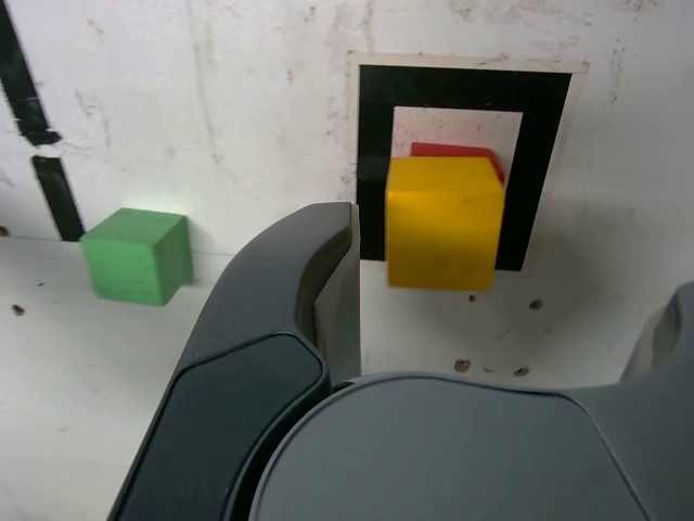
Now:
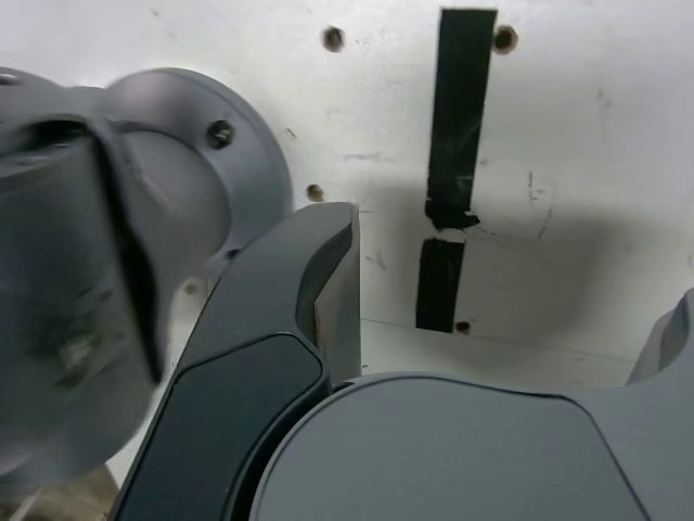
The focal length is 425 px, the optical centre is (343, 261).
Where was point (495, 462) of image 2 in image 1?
on the gripper
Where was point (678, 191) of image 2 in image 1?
[180, 102]
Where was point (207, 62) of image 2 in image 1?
out of view
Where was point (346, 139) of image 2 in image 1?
out of view
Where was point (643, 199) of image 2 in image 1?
[161, 110]
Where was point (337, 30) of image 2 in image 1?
out of view
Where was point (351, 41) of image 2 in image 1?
out of view
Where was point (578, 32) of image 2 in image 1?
out of view
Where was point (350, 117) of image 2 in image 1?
out of view
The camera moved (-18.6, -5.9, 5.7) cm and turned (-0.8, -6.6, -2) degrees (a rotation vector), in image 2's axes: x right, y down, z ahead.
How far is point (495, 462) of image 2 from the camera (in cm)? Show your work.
Same point in image 1: it moves with the camera, so can't triangulate
Depth by eye ~ 5.2 cm
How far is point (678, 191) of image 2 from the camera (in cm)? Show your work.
Same point in image 1: (180, 102)
Lens distortion: small
Without the rotation = (180, 102) rotated by (0.8, 6.6, 2) degrees = (239, 96)
Disparity in x = 239 - 678 = -439 px
Pixels from centre = 239 - 343 = -104 px
Depth = (focal length * move right - pixels from centre * move ahead) / disparity = (425 * (-18.6) - (-104) * 5.7) / (-439) = (-7905 - (-592.8)) / (-439) = -7312.2 / (-439) = 16.7 cm
